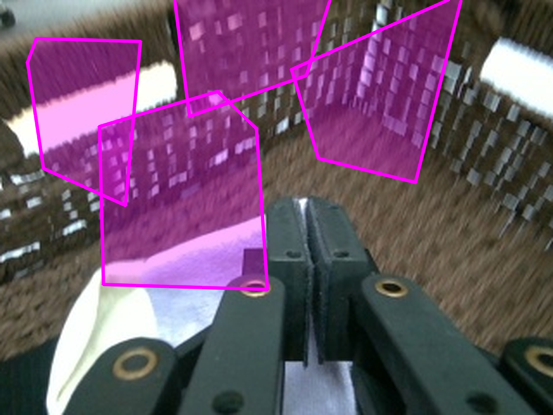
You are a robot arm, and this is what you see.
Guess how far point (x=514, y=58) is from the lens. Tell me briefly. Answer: About 19.9 centimeters.
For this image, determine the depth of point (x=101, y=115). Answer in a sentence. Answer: It's about 17.2 centimeters away.
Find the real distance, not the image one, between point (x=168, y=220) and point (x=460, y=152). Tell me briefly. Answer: Around 19.2 centimeters, point to point.
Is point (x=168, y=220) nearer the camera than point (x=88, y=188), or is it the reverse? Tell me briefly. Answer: Going with point (x=88, y=188).
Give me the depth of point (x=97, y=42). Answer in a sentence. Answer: Point (x=97, y=42) sits about 15.0 centimeters away.
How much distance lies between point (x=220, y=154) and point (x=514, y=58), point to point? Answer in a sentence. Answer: I'd say 17.2 centimeters.
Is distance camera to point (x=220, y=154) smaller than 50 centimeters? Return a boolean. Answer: true
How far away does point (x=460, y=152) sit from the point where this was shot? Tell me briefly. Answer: About 25.0 centimeters.
